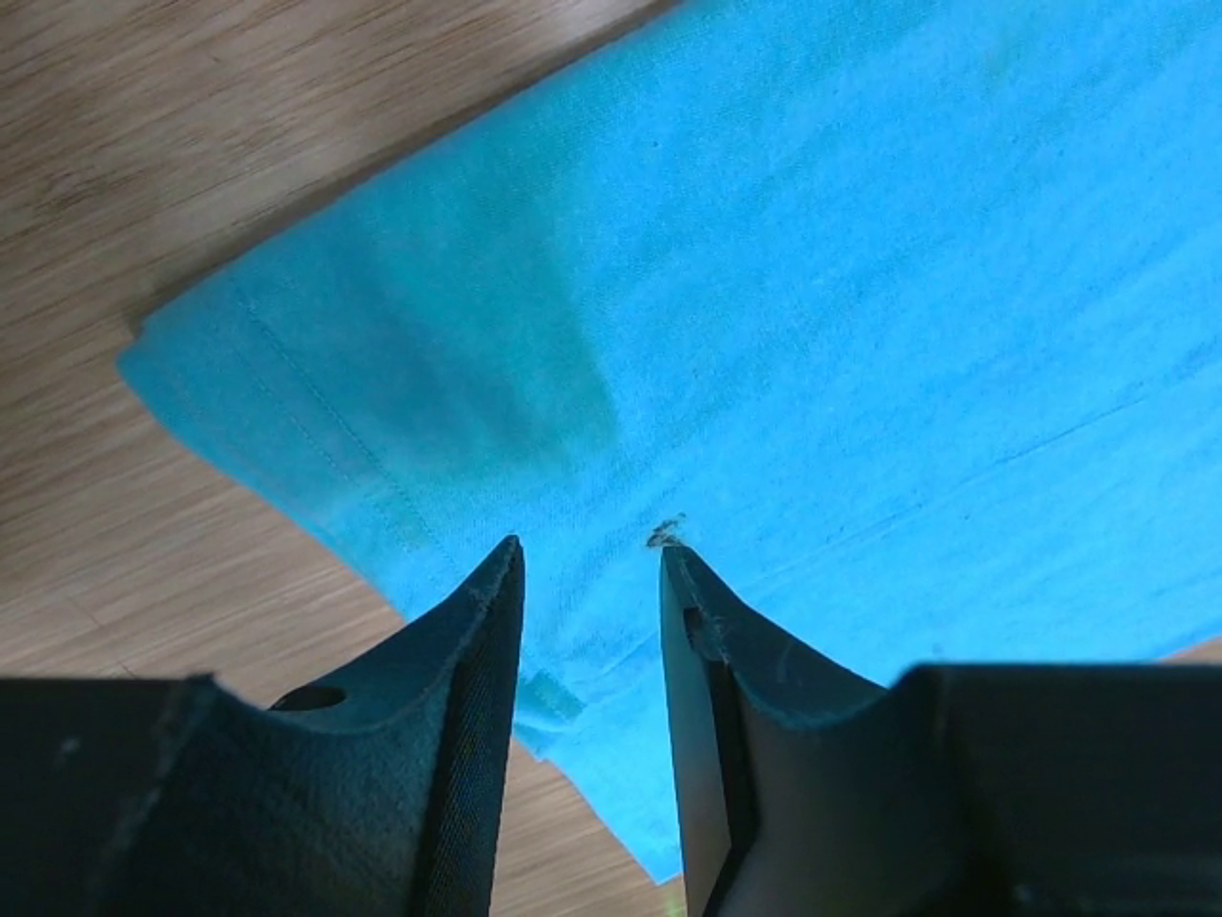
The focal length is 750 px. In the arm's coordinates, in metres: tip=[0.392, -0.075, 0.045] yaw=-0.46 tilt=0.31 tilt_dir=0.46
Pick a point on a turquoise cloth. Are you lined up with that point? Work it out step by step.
Turquoise cloth: at (829, 295)
Where the gripper would land: (572, 467)
Gap right in the image ≈ 0.056 m
Gap up in the image ≈ 0.039 m
Image right, in the arm's axes = (cos(yaw), sin(yaw)) = (cos(-0.46), sin(-0.46)) = (0.896, -0.444)
Image up, in the arm's axes = (-sin(yaw), cos(yaw)) = (0.444, 0.896)
Move = gap right · image right + gap up · image up = 0.056 · (0.896, -0.444) + 0.039 · (0.444, 0.896) = (0.067, 0.010) m
Target = tip + move = (0.392, -0.075) + (0.067, 0.010) = (0.459, -0.065) m
Distance to move = √(0.067² + 0.010²) = 0.068 m
Lined up (within 0.02 m)? 0.068 ≥ 0.02, so no
